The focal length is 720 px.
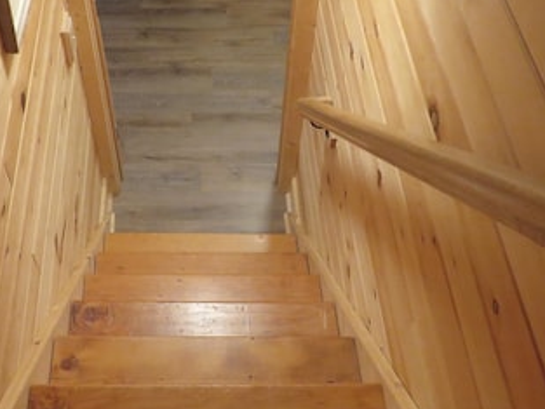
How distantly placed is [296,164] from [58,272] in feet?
5.43

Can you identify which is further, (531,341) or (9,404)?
(9,404)

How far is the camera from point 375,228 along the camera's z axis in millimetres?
2000

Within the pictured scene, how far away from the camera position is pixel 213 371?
85.5 inches

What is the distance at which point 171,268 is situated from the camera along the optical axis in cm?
320

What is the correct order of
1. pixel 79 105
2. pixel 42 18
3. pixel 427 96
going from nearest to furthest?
pixel 427 96 < pixel 42 18 < pixel 79 105

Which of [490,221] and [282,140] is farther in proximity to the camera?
[282,140]

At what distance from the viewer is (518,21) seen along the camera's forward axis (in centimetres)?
100

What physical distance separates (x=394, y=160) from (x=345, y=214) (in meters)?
1.18

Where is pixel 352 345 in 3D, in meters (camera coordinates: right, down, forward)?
(0.24, 0.42, 2.25)

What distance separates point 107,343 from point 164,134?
2211mm

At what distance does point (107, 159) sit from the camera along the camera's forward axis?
3636mm

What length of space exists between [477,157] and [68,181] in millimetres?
1996

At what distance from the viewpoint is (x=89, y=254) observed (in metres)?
3.15

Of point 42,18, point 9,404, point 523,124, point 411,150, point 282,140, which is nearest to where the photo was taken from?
point 523,124

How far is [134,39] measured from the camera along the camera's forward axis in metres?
4.75

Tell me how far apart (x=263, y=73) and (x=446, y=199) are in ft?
11.2

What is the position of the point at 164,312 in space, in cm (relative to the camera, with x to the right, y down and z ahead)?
(-39, 39, 267)

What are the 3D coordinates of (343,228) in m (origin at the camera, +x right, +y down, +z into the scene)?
(0.25, 0.08, 2.55)

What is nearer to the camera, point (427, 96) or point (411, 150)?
point (411, 150)

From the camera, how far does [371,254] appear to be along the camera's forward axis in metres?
2.09

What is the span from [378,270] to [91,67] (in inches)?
64.4

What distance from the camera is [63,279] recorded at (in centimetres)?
259
